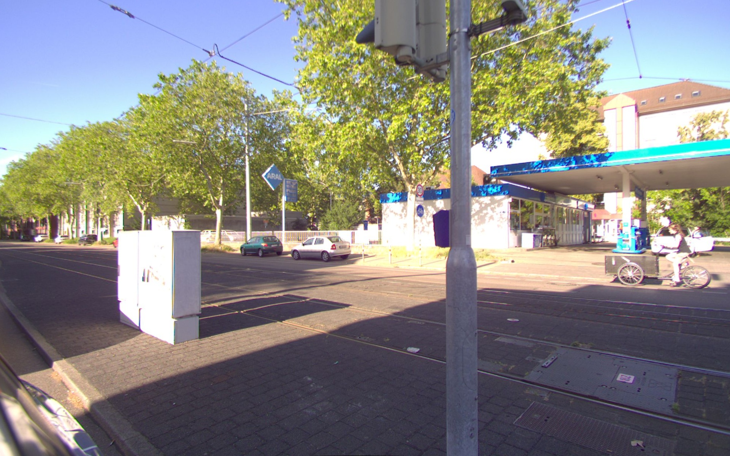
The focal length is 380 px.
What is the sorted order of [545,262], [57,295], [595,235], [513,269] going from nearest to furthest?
1. [57,295]
2. [513,269]
3. [545,262]
4. [595,235]

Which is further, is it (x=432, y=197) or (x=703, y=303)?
(x=432, y=197)

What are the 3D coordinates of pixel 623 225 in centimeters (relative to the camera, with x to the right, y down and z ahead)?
(3270, -11, 4699)

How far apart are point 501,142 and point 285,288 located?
16230mm

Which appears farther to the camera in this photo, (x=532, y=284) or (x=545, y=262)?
(x=545, y=262)

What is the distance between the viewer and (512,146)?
2056 cm

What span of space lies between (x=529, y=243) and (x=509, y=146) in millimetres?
6447

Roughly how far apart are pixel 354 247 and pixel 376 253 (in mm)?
2016

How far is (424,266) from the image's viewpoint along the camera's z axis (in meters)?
17.6

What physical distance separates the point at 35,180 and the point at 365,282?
7162 cm

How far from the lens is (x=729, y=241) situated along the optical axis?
36.3 metres

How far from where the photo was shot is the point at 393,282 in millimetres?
10551

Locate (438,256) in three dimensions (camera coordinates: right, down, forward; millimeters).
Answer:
(4113, 1523, 19812)

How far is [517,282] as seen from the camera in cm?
1100

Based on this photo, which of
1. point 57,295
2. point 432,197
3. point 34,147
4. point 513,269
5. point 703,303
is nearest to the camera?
point 703,303

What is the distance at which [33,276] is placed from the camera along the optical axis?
526 inches

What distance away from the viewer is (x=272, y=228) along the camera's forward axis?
169ft

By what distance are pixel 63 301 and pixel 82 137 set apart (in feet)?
181

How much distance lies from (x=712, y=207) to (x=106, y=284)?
54372 mm

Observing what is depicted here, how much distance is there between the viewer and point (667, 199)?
146 feet

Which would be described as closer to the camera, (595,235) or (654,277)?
(654,277)

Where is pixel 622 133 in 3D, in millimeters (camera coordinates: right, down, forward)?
(34242, -11798, 49286)

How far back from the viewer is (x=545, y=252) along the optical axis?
21.7 meters
